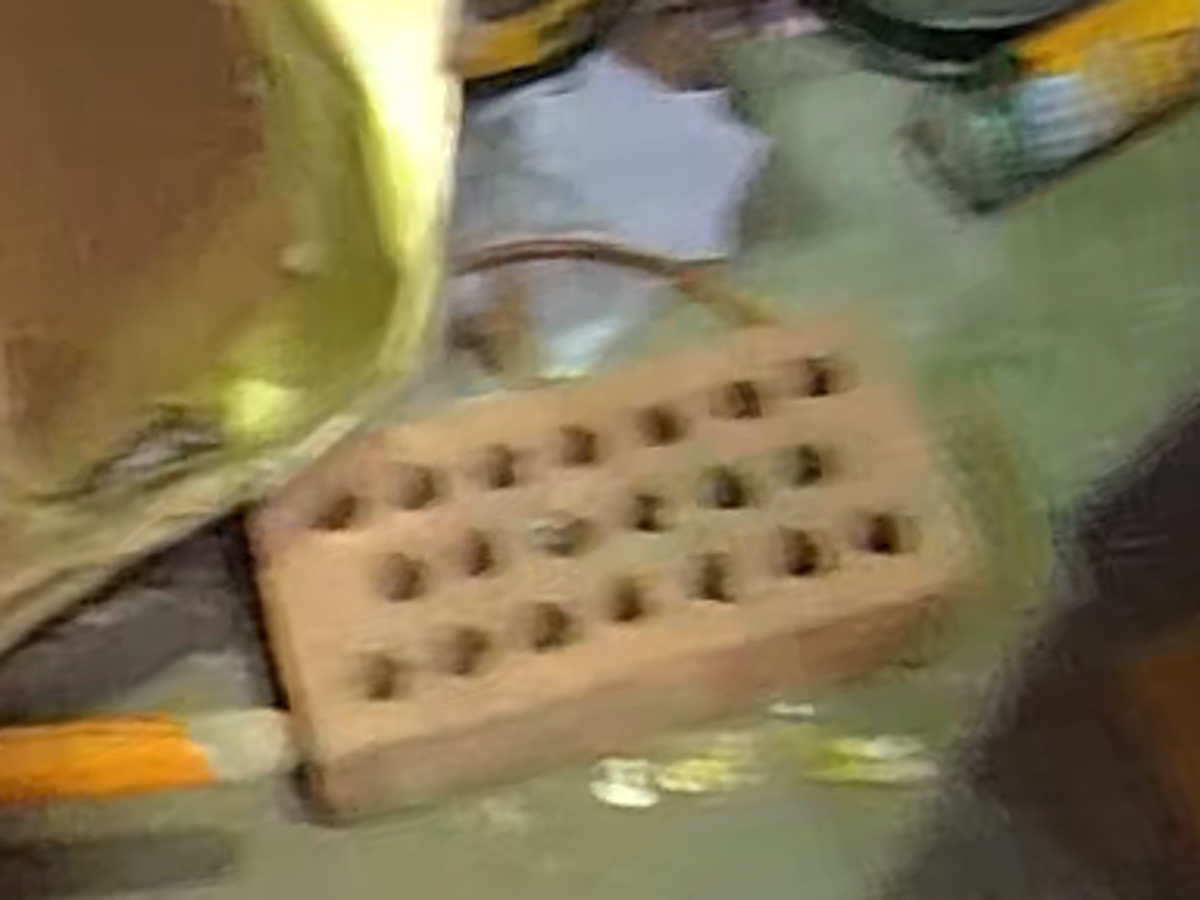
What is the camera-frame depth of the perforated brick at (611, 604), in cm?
67.4
